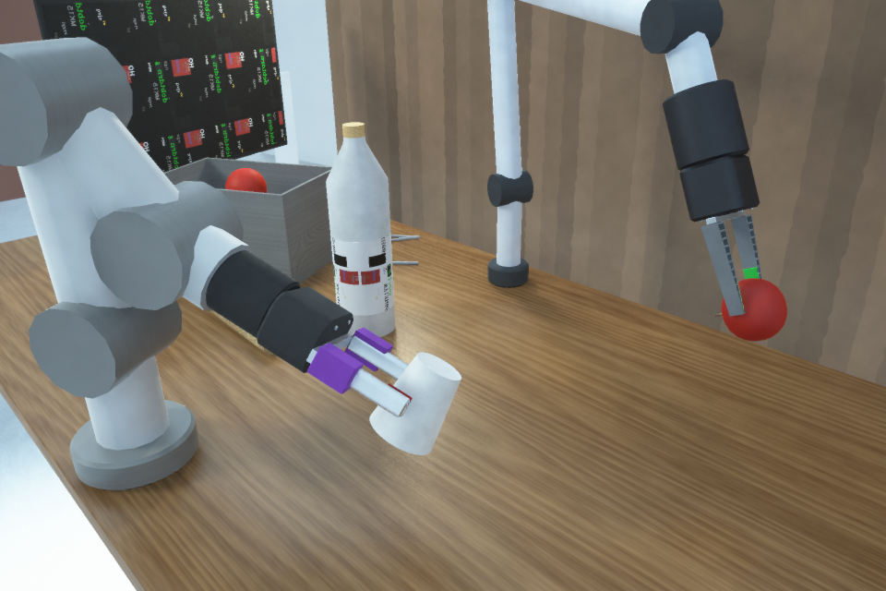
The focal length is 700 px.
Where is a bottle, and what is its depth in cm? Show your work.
Position in the image: (361, 234)
Opposite edges: (330, 231), (389, 228)
Span in pixels = √((389 − 330)² + (231 − 228)²) = 59 px
Actual span ≈ 8.4 cm
Distance from the camera = focal length × actual span / span in pixels = 700 × 8.4 / 59 = 99.7 cm
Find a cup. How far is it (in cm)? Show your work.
Position in the image: (424, 406)
Opposite edges: (393, 444), (447, 363)
Span in pixels = √((447 − 393)² + (444 − 363)²) = 97 px
Actual span ≈ 9.0 cm
Distance from the camera = focal length × actual span / span in pixels = 700 × 9.0 / 97 = 64.9 cm
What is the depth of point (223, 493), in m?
0.733
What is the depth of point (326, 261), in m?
1.325
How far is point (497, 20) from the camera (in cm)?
108.1
